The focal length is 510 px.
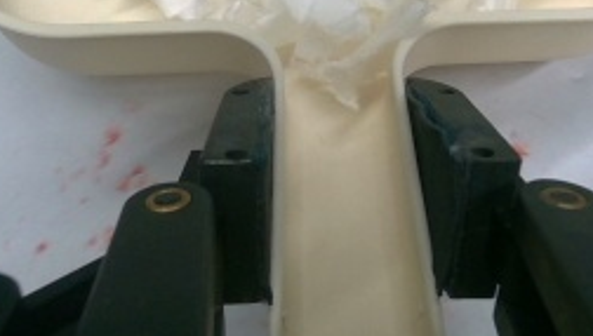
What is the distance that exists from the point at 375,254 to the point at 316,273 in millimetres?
11

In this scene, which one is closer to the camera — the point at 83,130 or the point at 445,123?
the point at 445,123

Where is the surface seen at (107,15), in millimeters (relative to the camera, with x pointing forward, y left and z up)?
(121, 45, 36)

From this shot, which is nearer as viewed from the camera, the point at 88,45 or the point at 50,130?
the point at 88,45

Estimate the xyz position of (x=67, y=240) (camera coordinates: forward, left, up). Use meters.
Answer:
(0.137, 0.061, -0.019)

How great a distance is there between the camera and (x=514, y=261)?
67 mm

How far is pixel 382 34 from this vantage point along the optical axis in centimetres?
10.0

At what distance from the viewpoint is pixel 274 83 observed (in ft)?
0.305

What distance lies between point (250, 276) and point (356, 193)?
3.1cm

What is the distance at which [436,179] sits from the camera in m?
0.077

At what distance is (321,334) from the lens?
86 millimetres

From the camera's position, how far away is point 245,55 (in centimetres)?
9.8

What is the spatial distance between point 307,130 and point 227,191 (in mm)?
34

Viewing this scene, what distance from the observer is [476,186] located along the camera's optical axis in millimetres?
68

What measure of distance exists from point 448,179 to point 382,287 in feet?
0.089

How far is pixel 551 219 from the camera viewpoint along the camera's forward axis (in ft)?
0.204

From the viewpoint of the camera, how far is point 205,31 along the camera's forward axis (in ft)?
0.304

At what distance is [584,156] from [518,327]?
0.087 meters

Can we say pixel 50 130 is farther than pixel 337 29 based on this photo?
Yes

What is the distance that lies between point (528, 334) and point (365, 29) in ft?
0.210

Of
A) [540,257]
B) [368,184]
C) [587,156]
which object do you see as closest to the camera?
[540,257]

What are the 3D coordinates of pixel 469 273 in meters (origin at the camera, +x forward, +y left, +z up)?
(0.072, -0.025, -0.015)

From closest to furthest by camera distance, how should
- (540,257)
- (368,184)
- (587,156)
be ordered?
(540,257), (368,184), (587,156)
